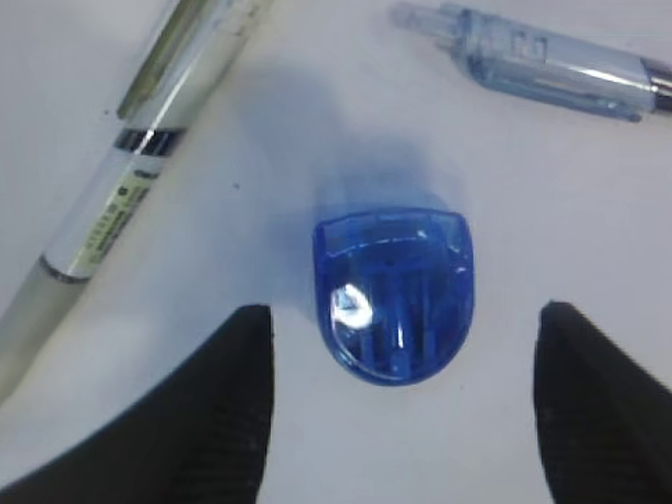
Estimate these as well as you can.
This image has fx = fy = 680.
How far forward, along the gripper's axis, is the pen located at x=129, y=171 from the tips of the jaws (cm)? Around 3.4 cm.
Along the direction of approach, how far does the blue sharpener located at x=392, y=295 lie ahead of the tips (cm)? Around 3.2 cm.
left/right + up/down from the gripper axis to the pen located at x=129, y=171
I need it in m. 0.058 m left and 0.021 m up.
